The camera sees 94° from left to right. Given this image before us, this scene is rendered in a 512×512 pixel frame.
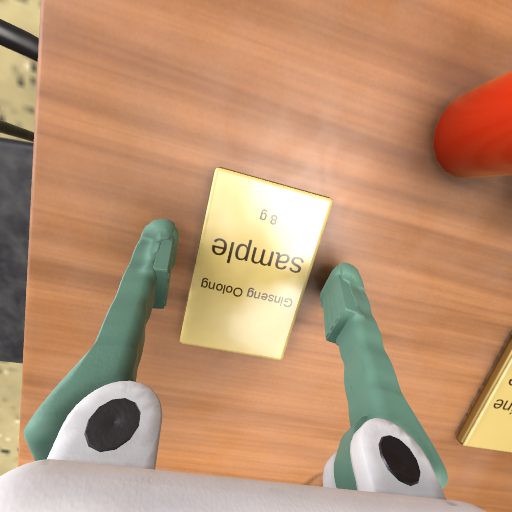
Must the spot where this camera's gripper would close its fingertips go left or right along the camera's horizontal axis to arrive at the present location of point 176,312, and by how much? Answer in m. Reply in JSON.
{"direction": "left", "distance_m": 0.050}

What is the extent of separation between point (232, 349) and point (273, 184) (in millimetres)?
105

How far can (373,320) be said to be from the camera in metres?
0.104

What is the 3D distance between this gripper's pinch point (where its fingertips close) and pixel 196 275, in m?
0.035

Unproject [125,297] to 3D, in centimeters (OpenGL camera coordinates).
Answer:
(-4.4, -1.4, -7.9)

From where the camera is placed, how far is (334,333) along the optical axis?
11.1cm

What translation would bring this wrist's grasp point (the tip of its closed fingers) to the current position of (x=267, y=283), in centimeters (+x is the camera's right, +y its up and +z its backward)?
(0.8, -1.2, -0.7)

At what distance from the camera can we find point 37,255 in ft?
0.447

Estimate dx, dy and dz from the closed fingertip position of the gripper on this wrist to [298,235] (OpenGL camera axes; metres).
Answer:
(0.025, 0.017, -0.002)

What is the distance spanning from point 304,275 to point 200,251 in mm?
64

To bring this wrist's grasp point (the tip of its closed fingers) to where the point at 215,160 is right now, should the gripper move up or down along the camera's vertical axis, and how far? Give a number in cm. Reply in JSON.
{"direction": "up", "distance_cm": 5.8}

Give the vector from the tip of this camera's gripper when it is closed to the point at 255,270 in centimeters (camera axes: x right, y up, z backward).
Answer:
(0.0, -0.4, -0.5)

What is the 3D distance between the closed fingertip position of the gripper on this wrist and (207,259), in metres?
0.028

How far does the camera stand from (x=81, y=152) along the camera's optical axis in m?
0.126

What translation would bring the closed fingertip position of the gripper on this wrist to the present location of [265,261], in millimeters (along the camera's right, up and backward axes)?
(6, 1, -4)

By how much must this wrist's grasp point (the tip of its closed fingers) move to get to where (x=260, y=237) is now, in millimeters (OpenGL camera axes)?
(3, 15, 0)

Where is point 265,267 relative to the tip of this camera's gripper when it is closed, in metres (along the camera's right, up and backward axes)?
(0.006, -0.002, -0.005)

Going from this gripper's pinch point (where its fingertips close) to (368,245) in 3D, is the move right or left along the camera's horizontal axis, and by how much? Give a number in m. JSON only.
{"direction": "right", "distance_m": 0.073}

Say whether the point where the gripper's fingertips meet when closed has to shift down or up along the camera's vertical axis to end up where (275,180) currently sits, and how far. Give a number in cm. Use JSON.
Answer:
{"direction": "up", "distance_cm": 4.9}

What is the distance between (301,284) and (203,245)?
63 mm
